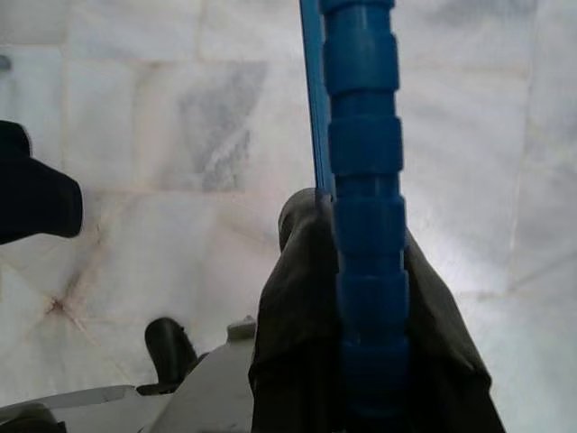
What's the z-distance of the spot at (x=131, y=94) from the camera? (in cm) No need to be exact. 67 cm
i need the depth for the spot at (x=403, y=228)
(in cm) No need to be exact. 6 cm
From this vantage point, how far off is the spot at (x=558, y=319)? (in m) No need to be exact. 0.58 m
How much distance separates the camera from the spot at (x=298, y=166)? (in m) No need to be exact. 0.63 m
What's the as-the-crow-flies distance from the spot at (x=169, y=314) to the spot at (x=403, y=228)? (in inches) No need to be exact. 25 in
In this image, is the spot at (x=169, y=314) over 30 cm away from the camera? Yes
